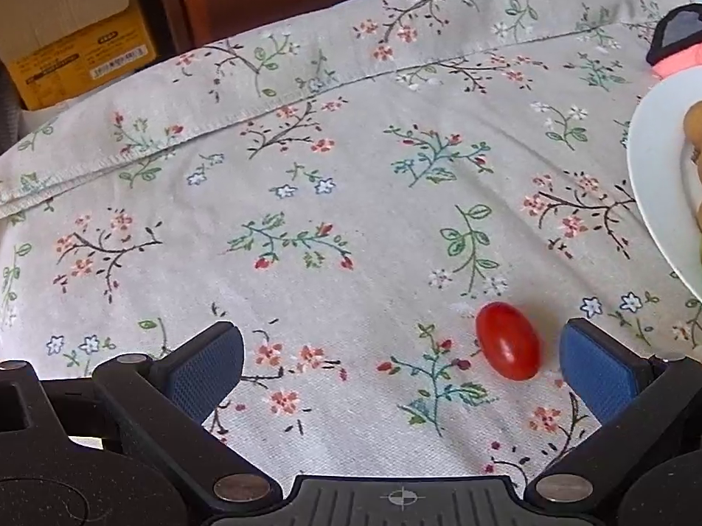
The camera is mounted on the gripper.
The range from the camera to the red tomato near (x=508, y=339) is 18.4 cm.
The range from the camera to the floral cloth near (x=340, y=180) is 25.6 cm.
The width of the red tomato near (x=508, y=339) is 2.0 cm.
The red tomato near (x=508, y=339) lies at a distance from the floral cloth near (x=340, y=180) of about 11.4 cm.
